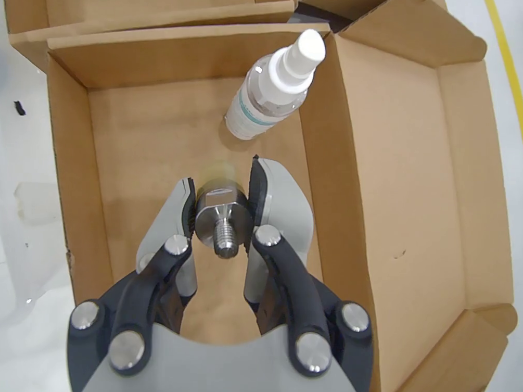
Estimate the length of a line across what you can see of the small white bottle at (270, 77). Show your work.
True size ≈ 3.8 cm
Edges: (258, 60), (294, 110)
Size in pixels = √((294 - 258)² + (110 - 60)²) = 62 px
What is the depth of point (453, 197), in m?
0.29
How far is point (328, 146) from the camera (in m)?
0.22
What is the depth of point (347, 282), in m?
0.22
